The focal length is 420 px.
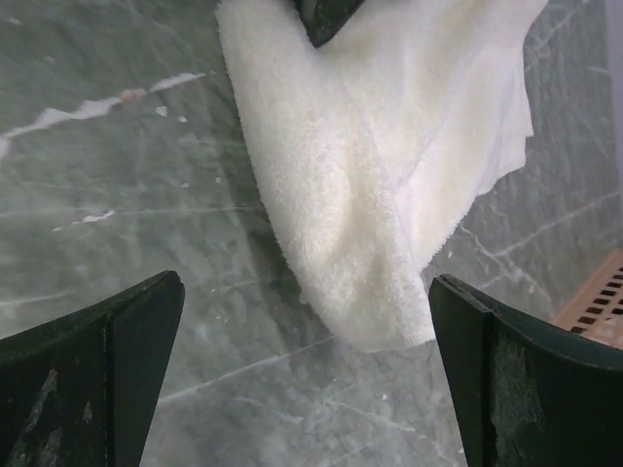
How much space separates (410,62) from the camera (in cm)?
22.3

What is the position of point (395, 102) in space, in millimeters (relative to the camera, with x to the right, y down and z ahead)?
(44, -69, 220)

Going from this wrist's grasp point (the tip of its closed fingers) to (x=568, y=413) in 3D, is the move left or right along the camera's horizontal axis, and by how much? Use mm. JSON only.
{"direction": "right", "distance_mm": 42}

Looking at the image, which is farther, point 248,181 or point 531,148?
point 531,148

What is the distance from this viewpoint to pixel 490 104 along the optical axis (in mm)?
260

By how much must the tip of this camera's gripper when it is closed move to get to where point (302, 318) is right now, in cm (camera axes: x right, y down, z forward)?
(-0.3, 2.6, 7.1)

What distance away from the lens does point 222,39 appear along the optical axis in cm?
17.9

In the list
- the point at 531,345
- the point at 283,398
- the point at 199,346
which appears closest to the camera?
the point at 531,345

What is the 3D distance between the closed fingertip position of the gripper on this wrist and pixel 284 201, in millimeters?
48

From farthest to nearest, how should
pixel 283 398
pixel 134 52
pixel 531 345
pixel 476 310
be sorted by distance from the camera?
pixel 283 398, pixel 134 52, pixel 476 310, pixel 531 345

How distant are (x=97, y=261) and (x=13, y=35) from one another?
0.08 metres

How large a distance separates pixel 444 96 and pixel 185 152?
0.15m

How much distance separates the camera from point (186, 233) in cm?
17.8

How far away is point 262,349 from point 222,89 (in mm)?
122

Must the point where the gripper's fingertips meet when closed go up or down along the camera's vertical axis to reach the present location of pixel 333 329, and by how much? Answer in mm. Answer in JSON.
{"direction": "down", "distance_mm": 26}

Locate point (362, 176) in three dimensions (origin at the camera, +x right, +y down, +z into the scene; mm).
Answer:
(23, -26, 192)

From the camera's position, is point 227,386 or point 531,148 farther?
point 531,148

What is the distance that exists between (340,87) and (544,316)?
340 millimetres

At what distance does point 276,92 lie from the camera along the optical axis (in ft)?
0.56

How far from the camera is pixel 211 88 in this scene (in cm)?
18.0

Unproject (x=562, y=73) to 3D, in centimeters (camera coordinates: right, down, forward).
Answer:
(23.9, -15.3, 39.3)

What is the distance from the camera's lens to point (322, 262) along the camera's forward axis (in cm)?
18.8

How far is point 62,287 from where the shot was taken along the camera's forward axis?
0.498 feet

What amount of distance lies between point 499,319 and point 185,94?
14.5 centimetres

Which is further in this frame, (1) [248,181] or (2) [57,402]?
(1) [248,181]

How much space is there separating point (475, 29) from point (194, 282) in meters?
0.21

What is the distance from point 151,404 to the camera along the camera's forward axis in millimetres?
125
